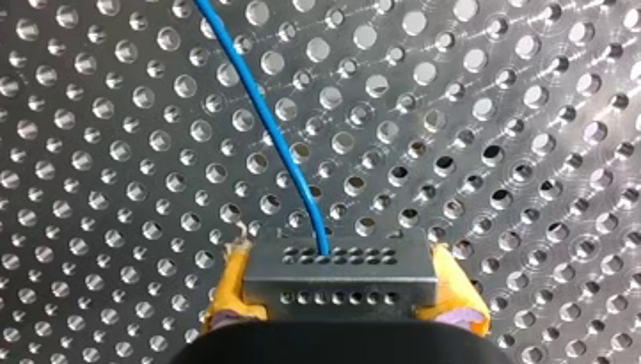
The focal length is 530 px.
<question>Checking: how far is the spot at 565,308 from the spot at 270,171 (centimeters)? Roughly is fine.</question>
<answer>Approximately 15 cm.</answer>
<question>The spot at 25,221 or the grey connector at 379,276: which one is farther away from the camera?</question>
<answer>The spot at 25,221.</answer>
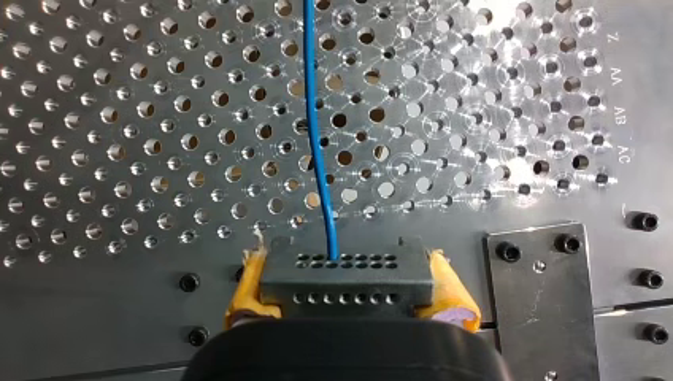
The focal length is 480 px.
<question>Checking: how far is the spot at 73,43 from the black connector at 345,278 (centimeters)? Roughly is fine.</question>
<answer>Approximately 22 cm.</answer>
<question>The spot at 211,143 or the black connector at 345,278: which one is farther away from the camera?</question>
<answer>The spot at 211,143.</answer>
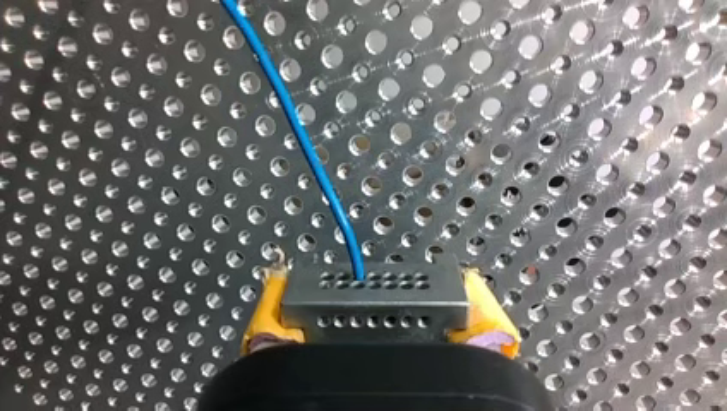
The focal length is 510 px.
<question>Checking: how far is the spot at 114,334 from the grey perforated connector at 378,297 (centimeters)? Roughly is fine.</question>
<answer>Approximately 24 cm.</answer>
<question>The grey perforated connector at 378,297 or the spot at 114,334: which one is farther away from the camera?</question>
<answer>The spot at 114,334.</answer>
